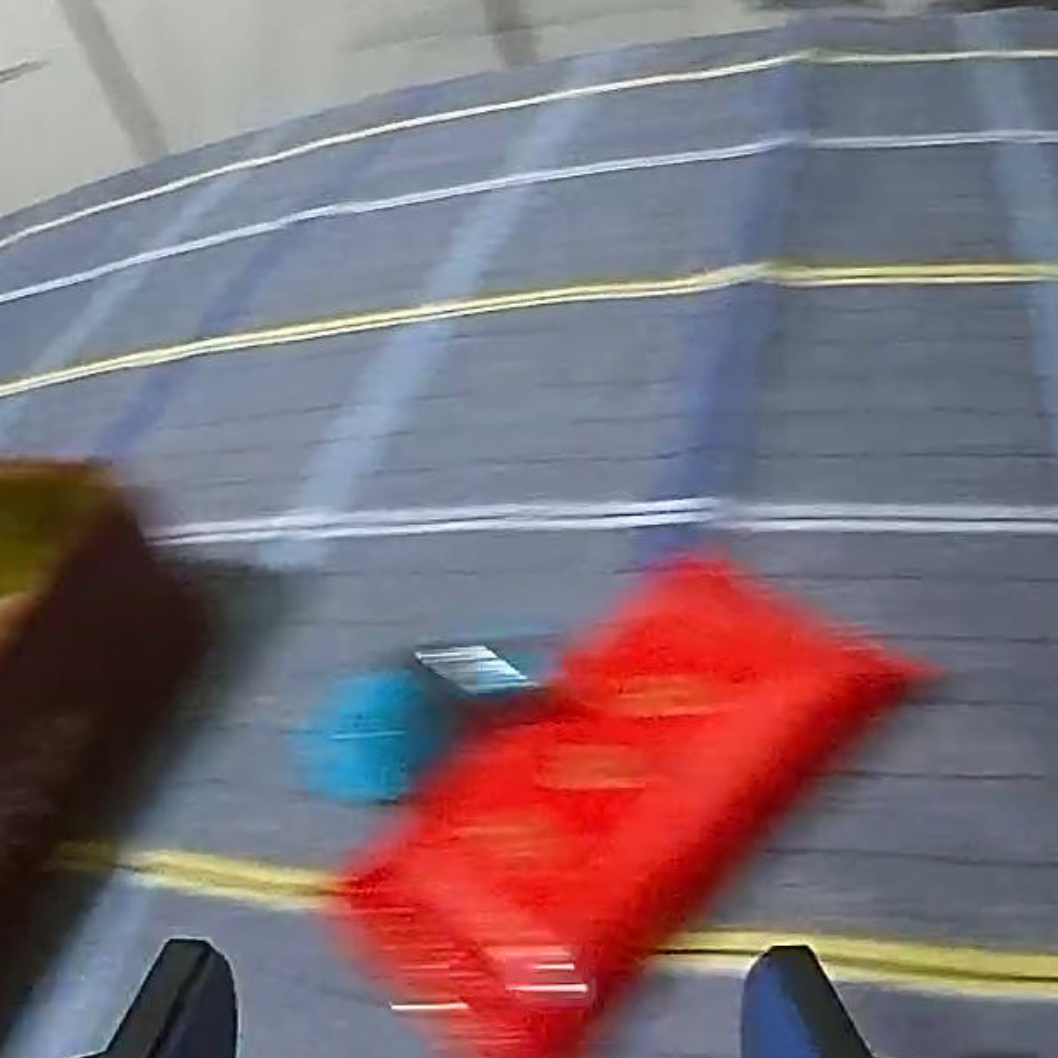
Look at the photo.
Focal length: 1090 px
Operator: Point to a red packet, then give the depth in centimetres.
Robot: (618, 800), 18.7 centimeters
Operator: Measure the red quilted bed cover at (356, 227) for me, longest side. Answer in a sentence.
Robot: I don't see the red quilted bed cover anywhere in the frame.
